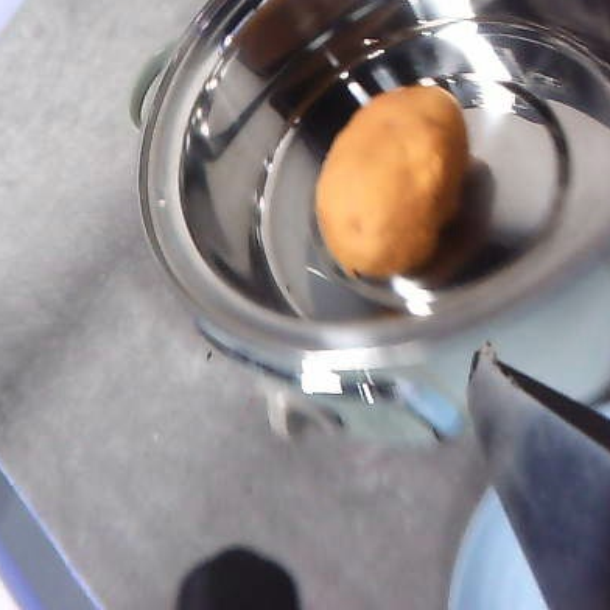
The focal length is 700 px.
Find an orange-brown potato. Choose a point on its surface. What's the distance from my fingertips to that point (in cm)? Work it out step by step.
Where the fingertips would meet: at (226, 369), depth ≈ 13.4 cm
Orange-brown potato: at (392, 173), depth ≈ 30.5 cm
Forward = object depth − fingertip depth = 30.5 − 13.4 = 17.1 cm
Right of the fingertips ≈ 7.2 cm
Down from the fingertips ≈ -5.2 cm
Straight-line distance = √(forward² + right² + down²) = √(17.1² + 7.2² + (-5.2)²) = 19.3 cm
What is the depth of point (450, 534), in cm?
33.0
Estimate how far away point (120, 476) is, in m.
0.441
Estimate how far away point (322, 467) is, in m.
0.376
